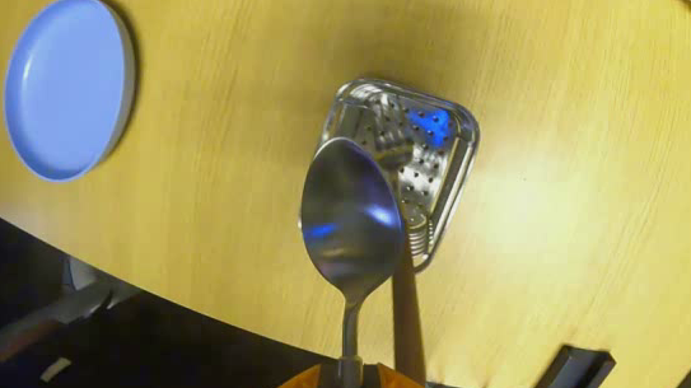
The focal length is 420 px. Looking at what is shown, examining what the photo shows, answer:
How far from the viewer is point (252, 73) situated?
306mm

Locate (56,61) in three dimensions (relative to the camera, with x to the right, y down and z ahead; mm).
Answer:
(-308, -165, 347)

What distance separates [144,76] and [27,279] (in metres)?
1.568

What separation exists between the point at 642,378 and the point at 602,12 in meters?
0.361

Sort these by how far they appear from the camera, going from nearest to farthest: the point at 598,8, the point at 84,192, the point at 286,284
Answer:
the point at 598,8
the point at 286,284
the point at 84,192

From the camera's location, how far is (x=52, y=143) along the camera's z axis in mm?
367

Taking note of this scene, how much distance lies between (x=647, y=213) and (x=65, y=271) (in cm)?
199.0

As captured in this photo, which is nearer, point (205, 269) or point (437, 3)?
point (437, 3)

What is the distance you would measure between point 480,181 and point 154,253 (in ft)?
0.979

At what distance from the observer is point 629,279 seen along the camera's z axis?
26.6cm

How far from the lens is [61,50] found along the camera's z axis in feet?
1.123

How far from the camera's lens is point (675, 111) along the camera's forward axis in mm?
233

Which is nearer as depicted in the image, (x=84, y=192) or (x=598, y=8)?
(x=598, y=8)

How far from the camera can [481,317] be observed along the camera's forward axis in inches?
11.77

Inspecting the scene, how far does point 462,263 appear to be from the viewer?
294 millimetres

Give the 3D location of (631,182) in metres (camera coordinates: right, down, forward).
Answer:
(0.208, -0.012, 0.253)

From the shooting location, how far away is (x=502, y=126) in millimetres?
269

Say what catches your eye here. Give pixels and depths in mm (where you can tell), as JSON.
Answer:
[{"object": "metal spoon", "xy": [350, 218]}, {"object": "blue plate", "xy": [69, 87], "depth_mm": 350}, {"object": "dark handle", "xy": [407, 307]}, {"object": "round wooden table", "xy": [573, 116], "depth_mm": 255}, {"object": "perforated metal cutlery holder", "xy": [420, 148], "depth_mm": 270}]
